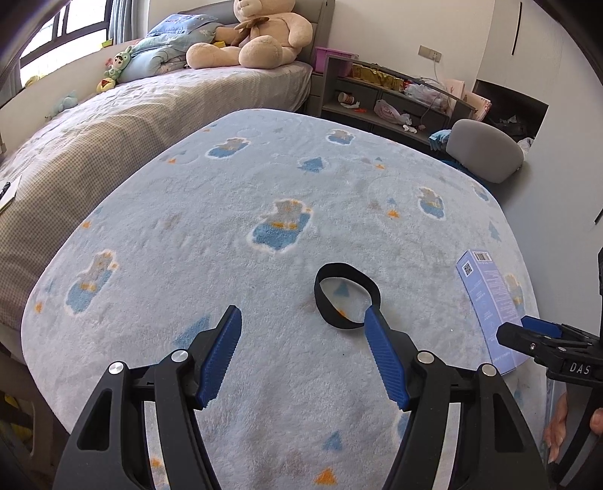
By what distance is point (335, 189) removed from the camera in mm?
305

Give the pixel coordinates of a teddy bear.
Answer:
(248, 38)

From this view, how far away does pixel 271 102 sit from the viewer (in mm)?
893

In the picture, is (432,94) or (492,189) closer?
(492,189)

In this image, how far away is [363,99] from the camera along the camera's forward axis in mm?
1196

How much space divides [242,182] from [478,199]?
1.544ft

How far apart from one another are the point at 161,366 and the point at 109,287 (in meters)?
0.180

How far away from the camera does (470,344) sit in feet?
0.601

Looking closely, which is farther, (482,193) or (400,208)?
(482,193)

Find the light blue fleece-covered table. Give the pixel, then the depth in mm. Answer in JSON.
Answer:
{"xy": [226, 234], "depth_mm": 232}

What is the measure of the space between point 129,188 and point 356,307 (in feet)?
1.135

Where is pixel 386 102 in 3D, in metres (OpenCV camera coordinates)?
(0.479, -0.893, 1.054)

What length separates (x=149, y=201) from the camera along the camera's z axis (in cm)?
25.1

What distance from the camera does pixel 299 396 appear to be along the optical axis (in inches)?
5.77

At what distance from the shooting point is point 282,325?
0.181 metres

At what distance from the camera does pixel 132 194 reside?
0.256m

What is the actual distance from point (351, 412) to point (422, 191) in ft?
1.148

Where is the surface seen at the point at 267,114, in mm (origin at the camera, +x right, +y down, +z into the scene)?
(-88, -351, 484)

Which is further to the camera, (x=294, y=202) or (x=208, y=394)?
(x=294, y=202)
